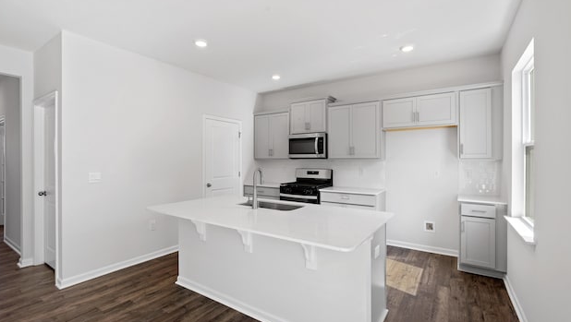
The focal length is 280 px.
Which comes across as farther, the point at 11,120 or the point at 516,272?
the point at 11,120

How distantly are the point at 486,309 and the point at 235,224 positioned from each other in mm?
2332

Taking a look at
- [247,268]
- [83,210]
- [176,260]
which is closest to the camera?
[247,268]

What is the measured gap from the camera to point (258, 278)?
7.79 ft

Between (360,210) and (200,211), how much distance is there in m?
1.40

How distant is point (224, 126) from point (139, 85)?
1.54 metres

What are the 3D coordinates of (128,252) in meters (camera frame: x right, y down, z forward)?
(-1.95, 1.14, 3.50)

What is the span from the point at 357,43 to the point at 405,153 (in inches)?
72.0

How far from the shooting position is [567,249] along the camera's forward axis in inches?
54.1

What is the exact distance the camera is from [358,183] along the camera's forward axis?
4.53 meters

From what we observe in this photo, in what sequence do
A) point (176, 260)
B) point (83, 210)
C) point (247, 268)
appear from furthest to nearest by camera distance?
point (176, 260) > point (83, 210) > point (247, 268)

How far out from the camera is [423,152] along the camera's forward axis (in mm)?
4022

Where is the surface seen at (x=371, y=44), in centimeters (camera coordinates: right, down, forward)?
(100, -134, 323)

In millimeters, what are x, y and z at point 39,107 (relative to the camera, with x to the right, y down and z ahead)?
(-3105, -677, 3563)

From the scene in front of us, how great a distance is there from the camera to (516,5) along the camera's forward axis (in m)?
2.40

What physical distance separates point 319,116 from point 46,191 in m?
3.85

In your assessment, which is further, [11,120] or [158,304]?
[11,120]

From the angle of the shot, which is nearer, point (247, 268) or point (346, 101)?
point (247, 268)

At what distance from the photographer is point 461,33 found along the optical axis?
295cm

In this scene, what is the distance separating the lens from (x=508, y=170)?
9.32ft

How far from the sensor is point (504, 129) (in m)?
3.04

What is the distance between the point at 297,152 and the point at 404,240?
215 cm

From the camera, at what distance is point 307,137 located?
4.66m
